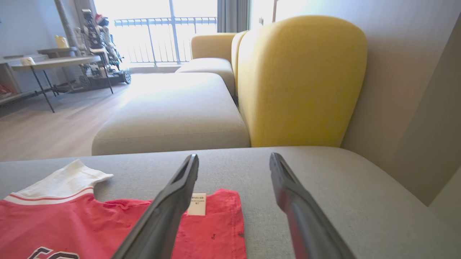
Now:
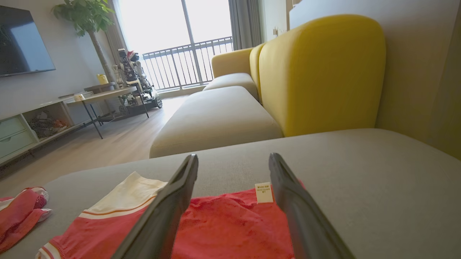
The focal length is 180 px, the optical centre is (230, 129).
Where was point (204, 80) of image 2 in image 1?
[181, 60]
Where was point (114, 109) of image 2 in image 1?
[74, 79]
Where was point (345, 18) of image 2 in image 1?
[331, 21]
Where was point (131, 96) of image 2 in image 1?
[95, 66]
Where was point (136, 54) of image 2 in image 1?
[105, 18]
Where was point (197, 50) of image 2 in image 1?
[177, 25]
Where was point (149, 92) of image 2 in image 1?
[116, 64]
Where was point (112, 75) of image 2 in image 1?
[74, 38]
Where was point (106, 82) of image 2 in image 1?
[66, 46]
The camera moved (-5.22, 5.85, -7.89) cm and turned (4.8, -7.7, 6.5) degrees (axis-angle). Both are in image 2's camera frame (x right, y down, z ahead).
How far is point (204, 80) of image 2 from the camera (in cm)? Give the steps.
Match in image 1: (181, 60)
Lens distortion: small
Corrected for the turn = (181, 60) rotated by (-4.8, 7.7, -6.5) degrees = (201, 83)
Shift in x = 201 − 204 = -3 px, too small to triangulate
Estimated depth ≈ 372.9 cm
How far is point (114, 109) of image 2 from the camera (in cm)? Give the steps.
Match in image 1: (74, 79)
Lens distortion: too large to triangulate
Estimated depth ≈ 297.1 cm
